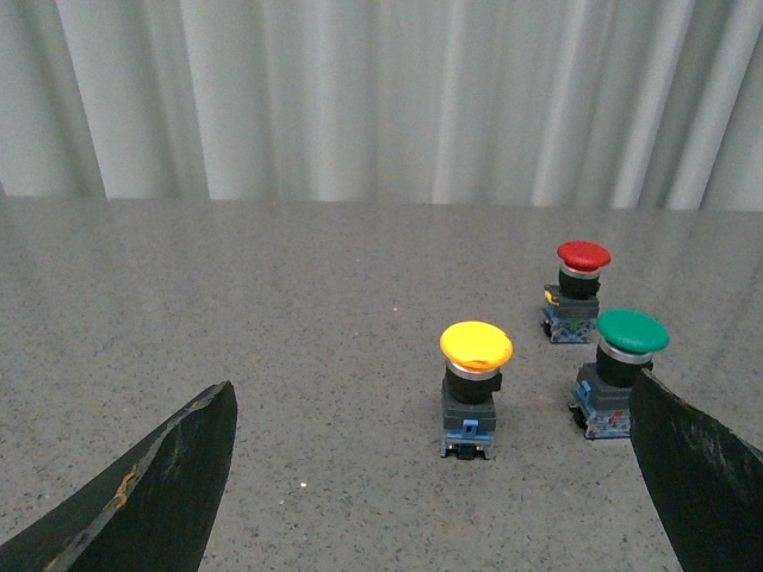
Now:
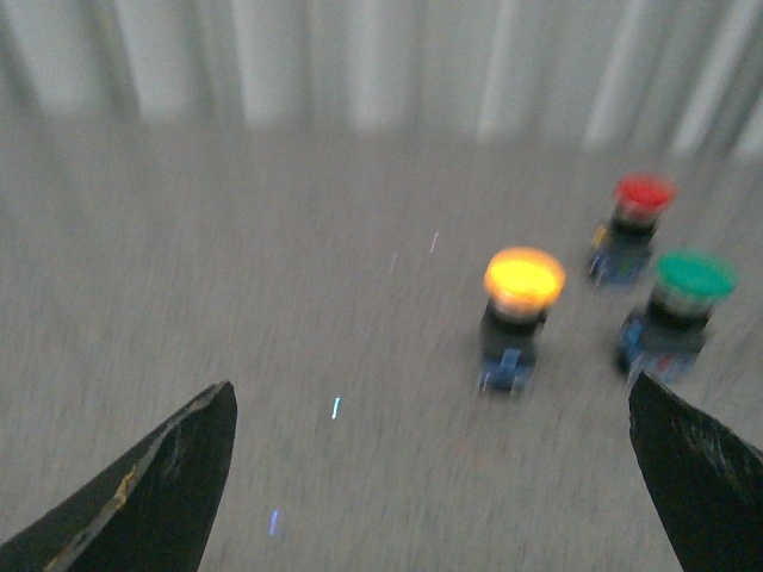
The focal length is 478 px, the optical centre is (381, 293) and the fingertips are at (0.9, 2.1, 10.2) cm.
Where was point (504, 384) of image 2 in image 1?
[467, 452]
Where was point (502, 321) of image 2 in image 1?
[459, 390]
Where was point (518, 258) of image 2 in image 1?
[468, 329]
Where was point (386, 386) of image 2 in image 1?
[353, 463]
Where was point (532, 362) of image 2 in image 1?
[491, 429]
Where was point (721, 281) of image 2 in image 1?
[658, 338]
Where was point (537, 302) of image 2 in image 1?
[489, 370]
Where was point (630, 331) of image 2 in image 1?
[581, 392]
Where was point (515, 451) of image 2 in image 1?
[483, 520]
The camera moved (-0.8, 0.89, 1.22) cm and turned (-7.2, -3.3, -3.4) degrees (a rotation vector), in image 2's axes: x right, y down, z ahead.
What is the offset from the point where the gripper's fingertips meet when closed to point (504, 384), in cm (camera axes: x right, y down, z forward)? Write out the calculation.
In image 1: (467, 452)
Lens distortion: small
Corrected for the turn = (467, 452) rotated by (7.2, 3.3, 3.4) degrees = (485, 395)
Shift in x = 485 - 504 = -19 px
Pixels from centre = 485 - 381 = 104 px
Depth = (focal length * move right - pixels from centre * move ahead) / shift = (478 * (-0.8) - 104 * 1.22) / (-19) = (-382.4 - 126.88) / (-19) = -509.28 / (-19) = 26.8 cm
Right of the camera = (x - centre x) * depth / focal length = (504 - 381) * 26.8 / 478 = 6.9 cm
Down from the camera = (y - centre y) * depth / focal length = (384 - 293) * 26.8 / 478 = 5.1 cm
Offset = (right, down, depth) - fingertips = (6.9, 5.1, 26.8) - (0.9, 2.1, 10.2) = (6.0, 3.0, 16.6) cm
Would closing now pinch that exact spot? no
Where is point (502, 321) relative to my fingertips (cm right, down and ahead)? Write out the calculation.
In image 1: (459, 390)
Lens distortion: small
Corrected for the turn = (459, 390) rotated by (7.2, 3.3, 3.4) degrees = (482, 335)
Shift in x = 482 - 502 = -20 px
Pixels from centre = 482 - 381 = 101 px
Depth = (focal length * move right - pixels from centre * move ahead) / shift = (478 * (-0.8) - 101 * 1.22) / (-20) = (-382.4 - 123.22) / (-20) = -505.62 / (-20) = 25.3 cm
Right of the camera = (x - centre x) * depth / focal length = (502 - 381) * 25.3 / 478 = 6.4 cm
Down from the camera = (y - centre y) * depth / focal length = (321 - 293) * 25.3 / 478 = 1.5 cm
Offset = (right, down, depth) - fingertips = (6.4, 1.5, 25.3) - (0.9, 2.1, 10.2) = (5.5, -0.6, 15.1) cm
Would closing now pinch that exact spot? no
